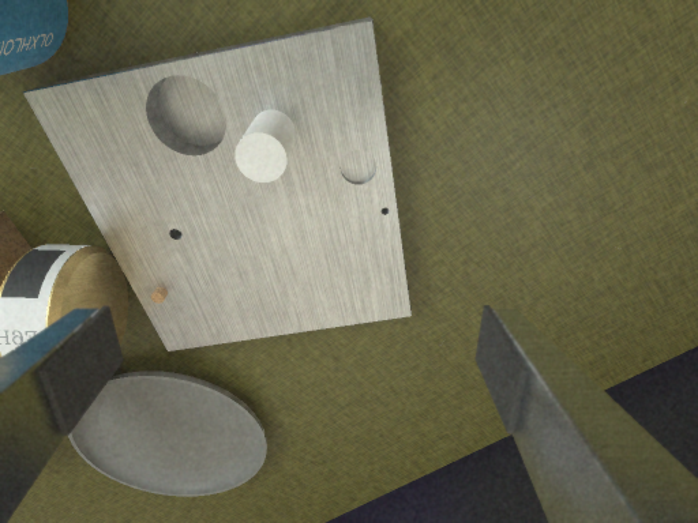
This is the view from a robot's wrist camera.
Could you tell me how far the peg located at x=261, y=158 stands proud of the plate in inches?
1.6
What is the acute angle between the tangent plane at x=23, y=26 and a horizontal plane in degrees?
90
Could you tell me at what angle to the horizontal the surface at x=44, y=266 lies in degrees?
78
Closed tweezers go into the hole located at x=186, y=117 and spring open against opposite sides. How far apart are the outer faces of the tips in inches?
1.6
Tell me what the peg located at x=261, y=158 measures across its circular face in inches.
0.9
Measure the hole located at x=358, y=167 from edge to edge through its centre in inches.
0.8
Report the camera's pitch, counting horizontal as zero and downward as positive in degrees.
57
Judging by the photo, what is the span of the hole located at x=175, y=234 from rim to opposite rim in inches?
0.3
